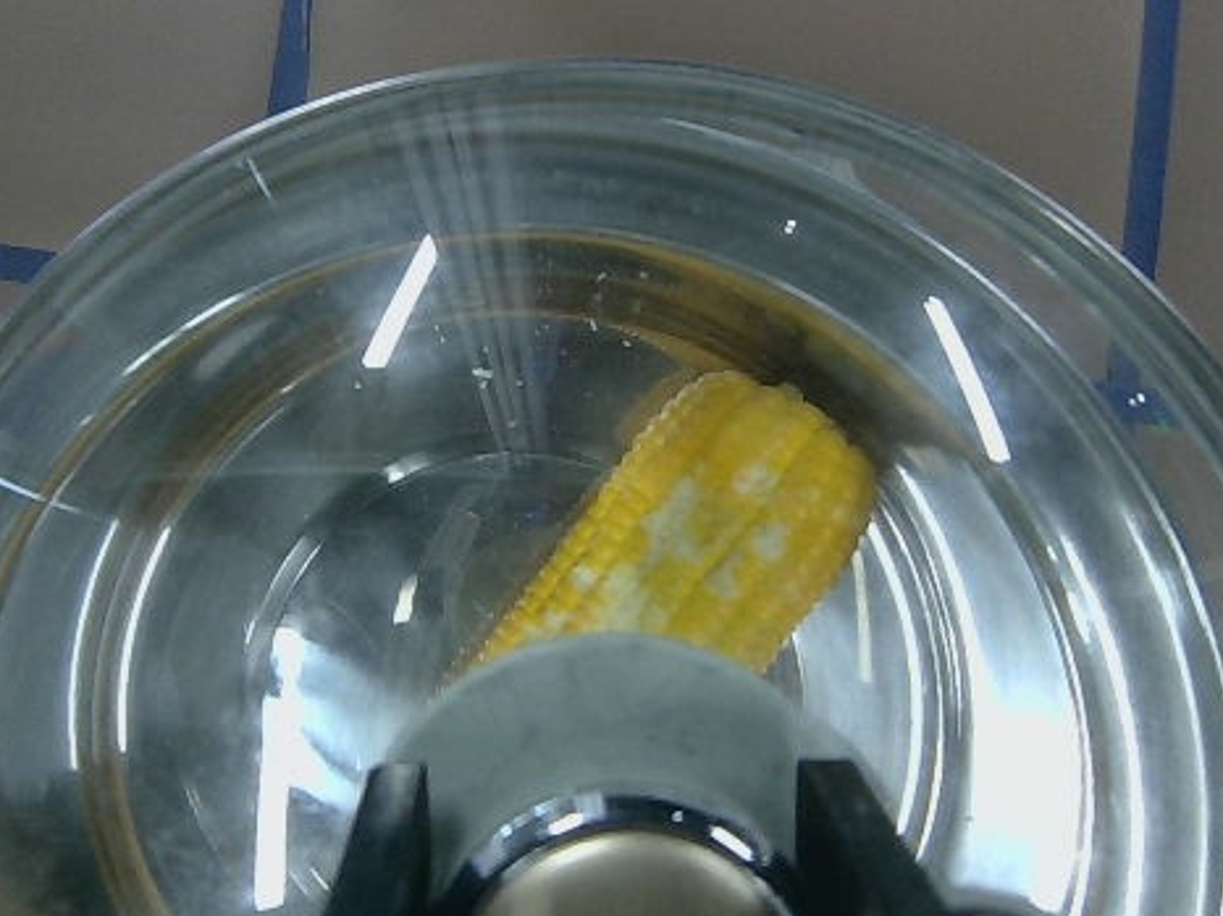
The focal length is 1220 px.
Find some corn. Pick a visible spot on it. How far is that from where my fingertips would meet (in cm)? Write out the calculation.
Where the fingertips would meet: pixel (609, 828), depth ≈ 16.0 cm
Corn: pixel (733, 513), depth ≈ 24.0 cm
Forward = object depth - fingertip depth = 24.0 - 16.0 = 8.0 cm
Right of the fingertips ≈ 3.0 cm
Down from the fingertips ≈ -3.3 cm
Distance = √(forward² + right² + down²) = √(8.0² + 3.0² + (-3.3)²) = 9.2 cm
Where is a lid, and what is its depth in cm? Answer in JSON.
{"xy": [208, 520], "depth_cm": 26.2}
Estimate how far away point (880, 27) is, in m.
0.343
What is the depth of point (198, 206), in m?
0.209
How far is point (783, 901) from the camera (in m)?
0.133
